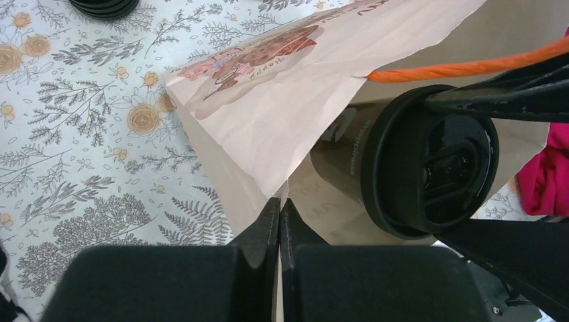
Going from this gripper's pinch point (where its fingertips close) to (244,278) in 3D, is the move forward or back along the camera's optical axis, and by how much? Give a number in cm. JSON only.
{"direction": "back", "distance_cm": 10.8}

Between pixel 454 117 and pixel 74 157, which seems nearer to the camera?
pixel 454 117

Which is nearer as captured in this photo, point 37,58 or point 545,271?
point 545,271

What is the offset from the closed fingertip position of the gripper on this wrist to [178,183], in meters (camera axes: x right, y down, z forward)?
(-0.135, 0.006, 0.220)

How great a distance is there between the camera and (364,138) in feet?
0.494

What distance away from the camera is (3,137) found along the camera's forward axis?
1.131 feet

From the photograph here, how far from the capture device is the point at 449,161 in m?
0.148

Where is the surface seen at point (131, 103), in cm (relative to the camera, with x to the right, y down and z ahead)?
(-20.1, -7.9, 37.3)

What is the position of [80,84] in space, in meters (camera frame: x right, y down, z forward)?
(-0.264, -0.102, 0.366)

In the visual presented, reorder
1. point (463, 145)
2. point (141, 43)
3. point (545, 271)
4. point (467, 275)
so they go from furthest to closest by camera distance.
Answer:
point (141, 43), point (463, 145), point (545, 271), point (467, 275)

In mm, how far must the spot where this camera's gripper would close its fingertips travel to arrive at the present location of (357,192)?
44

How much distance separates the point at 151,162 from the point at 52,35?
0.208m

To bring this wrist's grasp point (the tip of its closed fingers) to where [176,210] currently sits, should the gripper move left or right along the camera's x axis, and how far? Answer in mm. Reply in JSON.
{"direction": "left", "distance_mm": 137}

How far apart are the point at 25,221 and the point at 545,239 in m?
0.477

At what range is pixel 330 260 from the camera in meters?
0.033

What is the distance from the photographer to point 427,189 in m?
0.145

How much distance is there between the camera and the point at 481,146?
0.500 ft

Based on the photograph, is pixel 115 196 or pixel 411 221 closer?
pixel 411 221

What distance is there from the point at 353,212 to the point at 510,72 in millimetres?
141

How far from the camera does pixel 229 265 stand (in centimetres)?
3.3

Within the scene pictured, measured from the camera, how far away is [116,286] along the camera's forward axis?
3.1cm

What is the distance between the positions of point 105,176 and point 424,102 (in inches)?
14.48

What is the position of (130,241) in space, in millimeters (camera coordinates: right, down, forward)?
(-191, 95, 352)

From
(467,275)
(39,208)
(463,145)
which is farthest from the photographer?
(39,208)

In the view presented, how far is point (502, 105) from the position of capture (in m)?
0.106

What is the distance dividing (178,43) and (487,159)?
0.387m

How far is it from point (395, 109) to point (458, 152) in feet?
0.138
